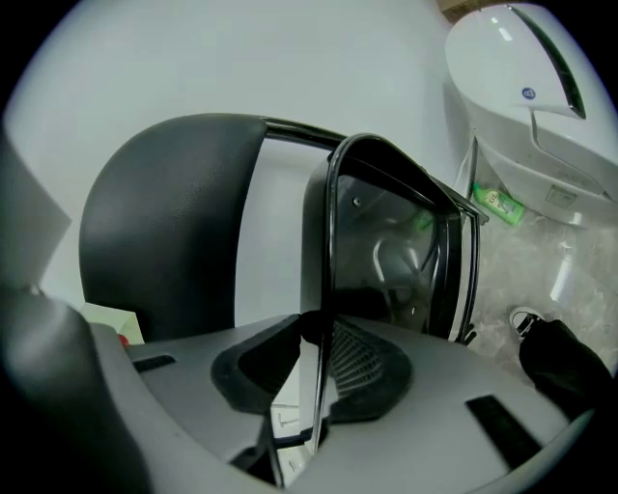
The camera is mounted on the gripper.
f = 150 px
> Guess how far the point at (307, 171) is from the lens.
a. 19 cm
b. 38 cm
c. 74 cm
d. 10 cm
a.
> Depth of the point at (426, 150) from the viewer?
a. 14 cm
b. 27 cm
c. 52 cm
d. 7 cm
b.
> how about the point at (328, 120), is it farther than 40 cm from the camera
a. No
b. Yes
a.
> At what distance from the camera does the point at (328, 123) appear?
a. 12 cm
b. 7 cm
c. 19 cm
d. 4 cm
c.
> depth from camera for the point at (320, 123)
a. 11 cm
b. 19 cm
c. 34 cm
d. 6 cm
b.
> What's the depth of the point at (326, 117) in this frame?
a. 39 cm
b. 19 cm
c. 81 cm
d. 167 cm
b.
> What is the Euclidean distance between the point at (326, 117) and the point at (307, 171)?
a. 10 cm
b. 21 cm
a.
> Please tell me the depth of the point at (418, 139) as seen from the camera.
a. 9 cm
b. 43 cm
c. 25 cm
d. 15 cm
c.
